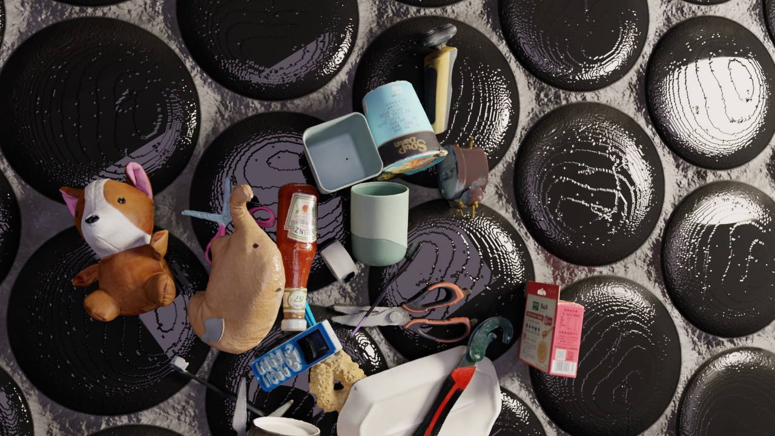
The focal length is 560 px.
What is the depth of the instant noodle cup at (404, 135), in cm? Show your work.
Edge pixels: (394, 81), (416, 173)
Physical span ≈ 13.8 cm
Apparent span = √((416 − 394)² + (173 − 81)²) = 95 px
Distance = focal length × physical span / apparent span = 560 × 13.8 / 95 = 81.3 cm
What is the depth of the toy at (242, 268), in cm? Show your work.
Edge pixels: (251, 188), (196, 335)
Physical span ≈ 21.1 cm
Apparent span = √((251 − 196)² + (335 − 188)²) = 157 px
Distance = focal length × physical span / apparent span = 560 × 21.1 / 157 = 75.3 cm
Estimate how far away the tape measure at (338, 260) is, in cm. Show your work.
Edge pixels: (325, 241), (350, 280)
Physical span ≈ 6.7 cm
Apparent span = √((350 − 325)² + (280 − 241)²) = 46 px
Distance = focal length × physical span / apparent span = 560 × 6.7 / 46 = 81.6 cm
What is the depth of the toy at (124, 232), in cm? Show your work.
Edge pixels: (102, 178), (132, 315)
Physical span ≈ 18.5 cm
Apparent span = √((132 − 102)² + (315 − 178)²) = 140 px
Distance = focal length × physical span / apparent span = 560 × 18.5 / 140 = 74.0 cm
